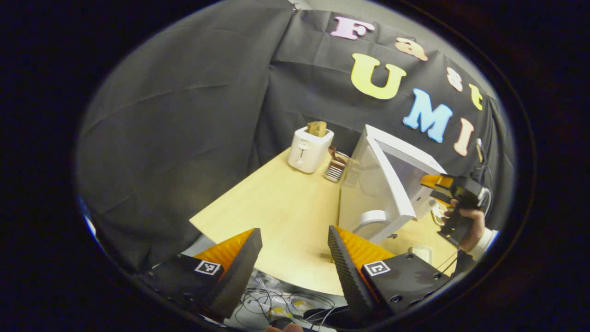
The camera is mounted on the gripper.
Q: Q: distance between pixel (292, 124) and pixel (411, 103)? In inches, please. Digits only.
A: 33.8
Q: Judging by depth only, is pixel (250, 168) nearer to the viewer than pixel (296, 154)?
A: No
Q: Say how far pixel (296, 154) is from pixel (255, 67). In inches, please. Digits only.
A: 25.7
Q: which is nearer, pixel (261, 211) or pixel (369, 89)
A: pixel (261, 211)
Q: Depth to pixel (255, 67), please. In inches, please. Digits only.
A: 25.1
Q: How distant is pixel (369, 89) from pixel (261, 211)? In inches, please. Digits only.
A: 37.3
